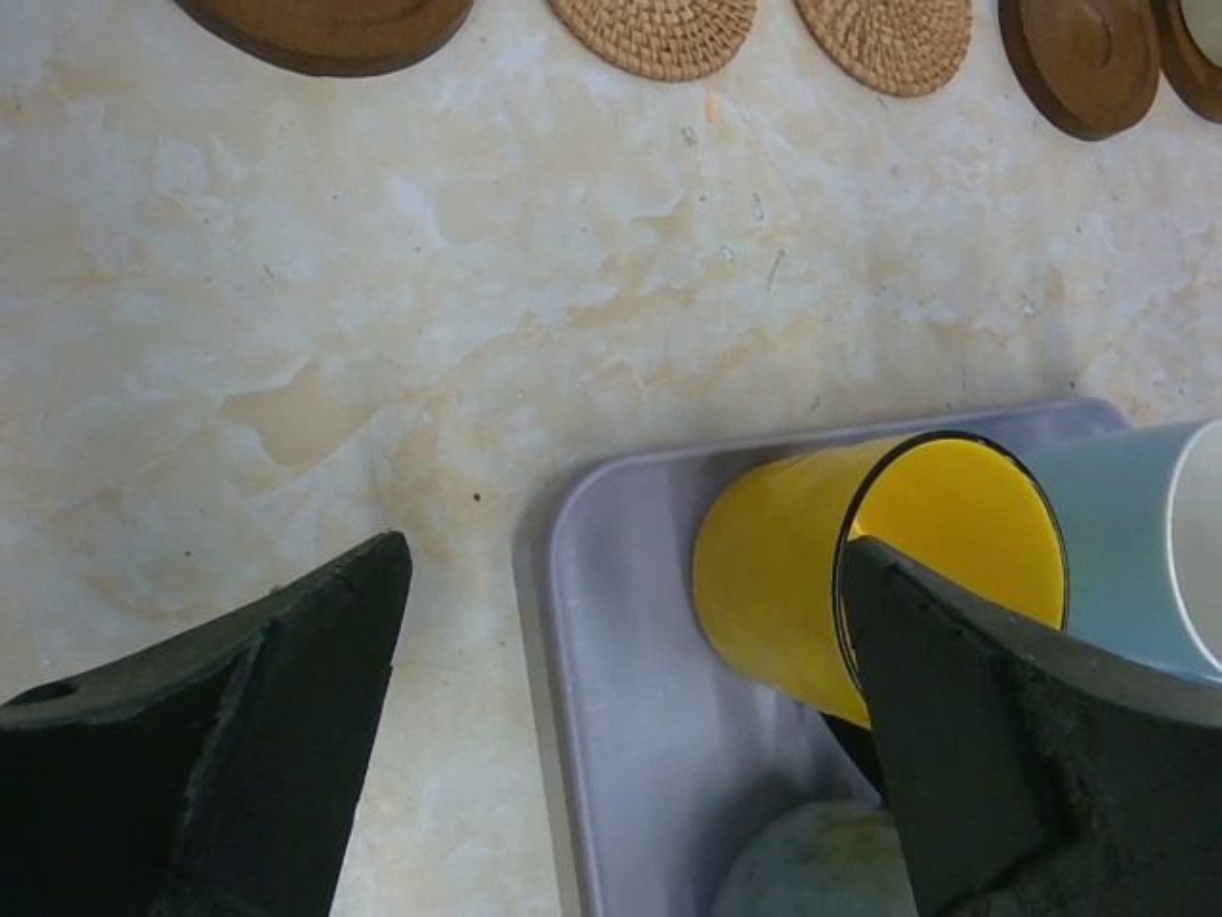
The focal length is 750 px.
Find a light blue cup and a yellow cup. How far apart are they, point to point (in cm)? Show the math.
Light blue cup: at (1135, 497), depth ~ 22.7 cm
Yellow cup: at (948, 497), depth ~ 23.9 cm
Difference in the image plane ~ 5.3 cm
Depth difference = 23.9 - 22.7 = 1.2 cm
Total distance = sqrt(difference in the image plane**2 + depth difference**2) = sqrt(5.3**2 + 1.2**2) = 5.4 cm
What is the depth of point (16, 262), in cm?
19.6
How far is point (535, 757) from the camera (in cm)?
24.0
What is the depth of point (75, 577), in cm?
19.5
